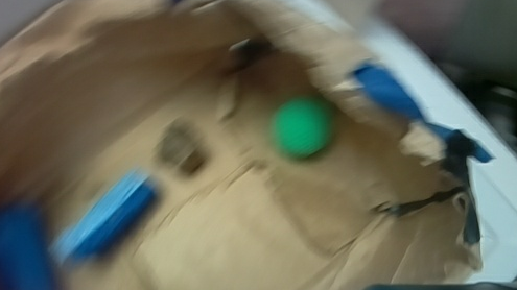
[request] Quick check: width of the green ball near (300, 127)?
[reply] 0.041 metres.
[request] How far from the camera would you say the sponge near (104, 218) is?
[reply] 0.210 metres.
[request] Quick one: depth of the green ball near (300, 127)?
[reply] 0.225 metres.
